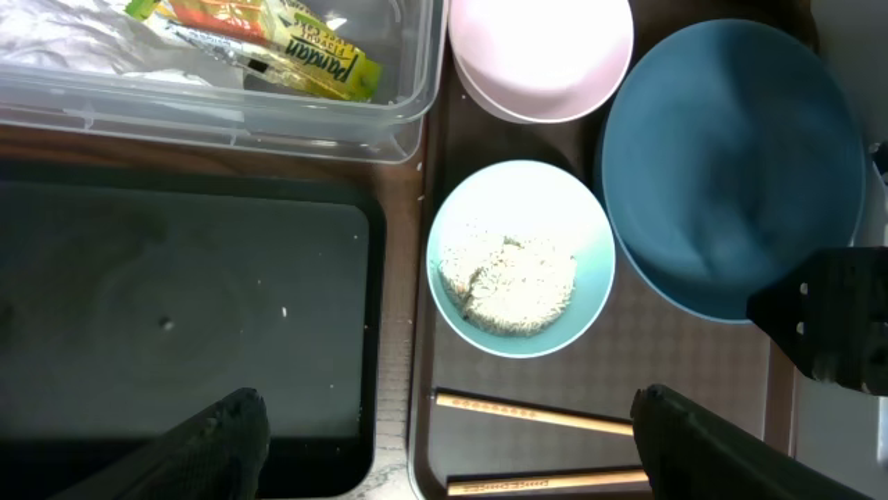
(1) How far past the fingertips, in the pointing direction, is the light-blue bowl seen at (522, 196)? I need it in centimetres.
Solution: 21.8 cm
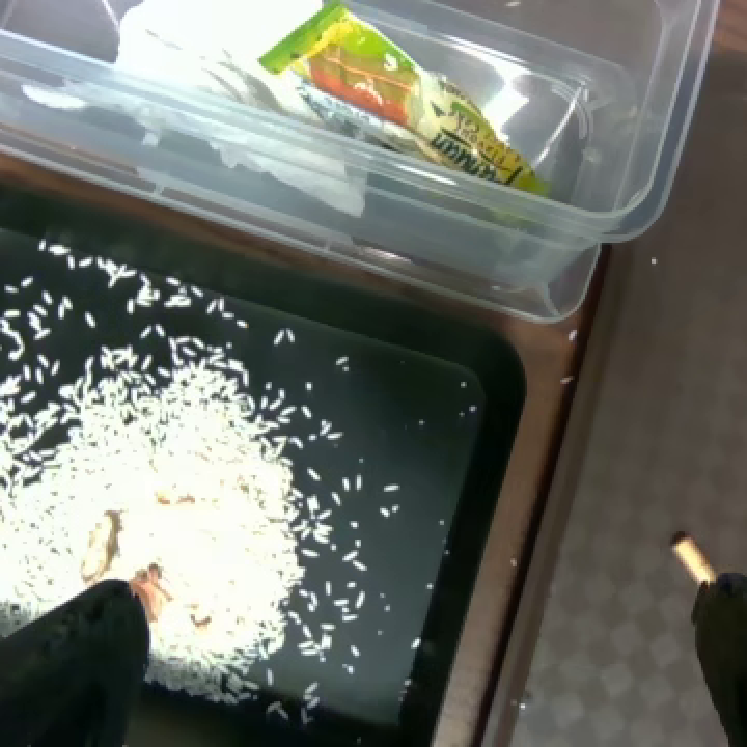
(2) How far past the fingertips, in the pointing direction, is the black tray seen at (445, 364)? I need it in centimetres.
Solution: 20.9 cm
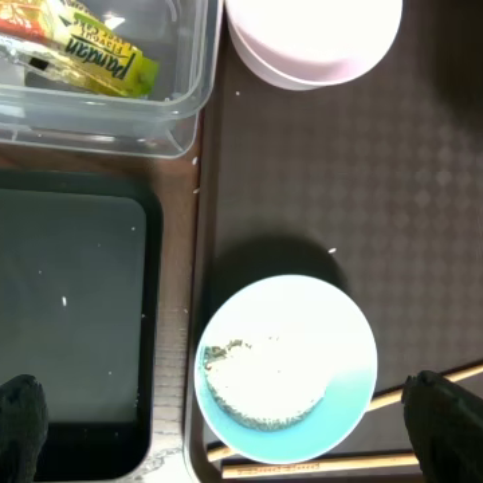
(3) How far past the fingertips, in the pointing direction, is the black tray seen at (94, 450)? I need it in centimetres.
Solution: 13.4 cm
